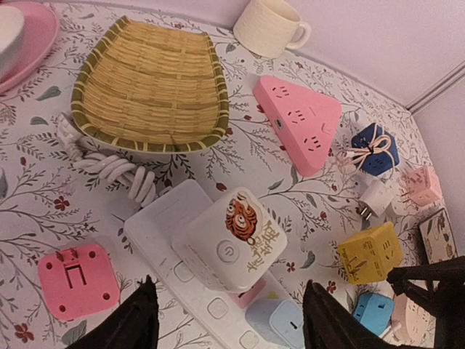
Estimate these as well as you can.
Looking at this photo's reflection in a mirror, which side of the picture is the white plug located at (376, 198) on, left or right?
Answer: Left.
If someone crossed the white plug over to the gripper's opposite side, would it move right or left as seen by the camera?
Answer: Left.
